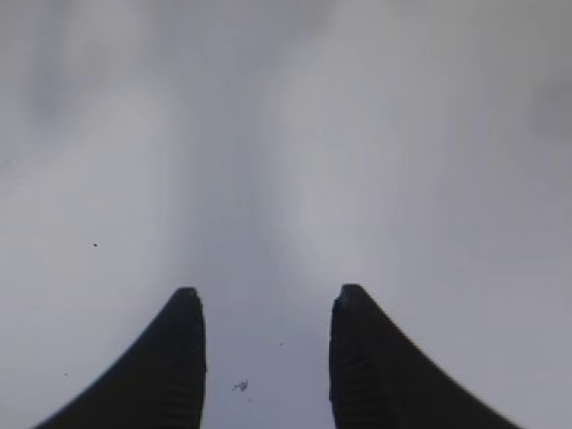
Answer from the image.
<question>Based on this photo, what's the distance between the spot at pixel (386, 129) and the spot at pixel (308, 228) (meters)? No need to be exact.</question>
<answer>Straight line: 0.06m.</answer>
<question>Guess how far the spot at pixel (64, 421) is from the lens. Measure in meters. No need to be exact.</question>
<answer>About 0.07m.</answer>
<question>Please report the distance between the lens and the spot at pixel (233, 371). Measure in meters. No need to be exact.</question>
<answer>It's 0.31m away.</answer>
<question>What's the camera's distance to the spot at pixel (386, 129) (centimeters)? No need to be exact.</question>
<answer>Looks like 28cm.</answer>
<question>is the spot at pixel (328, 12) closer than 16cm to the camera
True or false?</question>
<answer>false</answer>
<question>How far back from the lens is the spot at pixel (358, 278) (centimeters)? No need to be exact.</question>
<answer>Roughly 29cm from the viewpoint.</answer>
